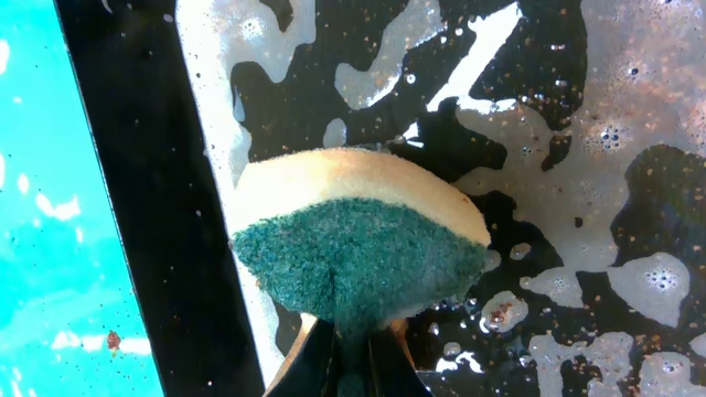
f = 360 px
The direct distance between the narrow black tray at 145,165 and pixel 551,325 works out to 13.8 cm.
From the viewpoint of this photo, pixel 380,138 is 11.7 cm away.
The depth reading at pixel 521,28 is 10.0 cm.
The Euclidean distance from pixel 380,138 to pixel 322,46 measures 3.5 cm.
